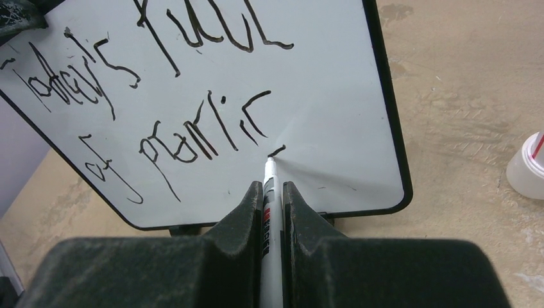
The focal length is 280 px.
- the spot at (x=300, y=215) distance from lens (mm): 110
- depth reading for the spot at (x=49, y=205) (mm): 479
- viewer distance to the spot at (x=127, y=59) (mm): 181
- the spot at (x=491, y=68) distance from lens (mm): 239
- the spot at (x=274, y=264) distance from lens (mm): 92
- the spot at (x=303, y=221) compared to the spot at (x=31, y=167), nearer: spot at (x=303, y=221)
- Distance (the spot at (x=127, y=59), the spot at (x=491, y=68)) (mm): 291
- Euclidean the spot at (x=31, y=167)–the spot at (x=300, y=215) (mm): 701
